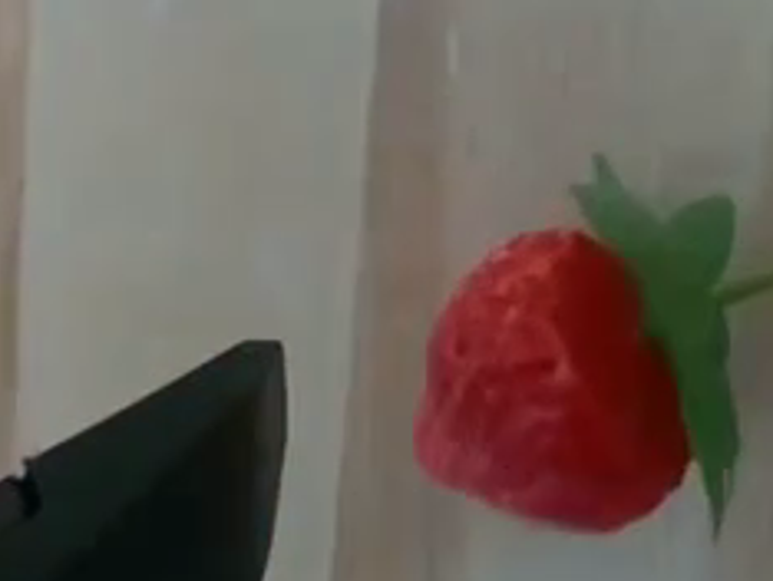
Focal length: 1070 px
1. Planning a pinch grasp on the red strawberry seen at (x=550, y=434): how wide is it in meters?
The width across the red strawberry seen at (x=550, y=434) works out to 0.03 m.
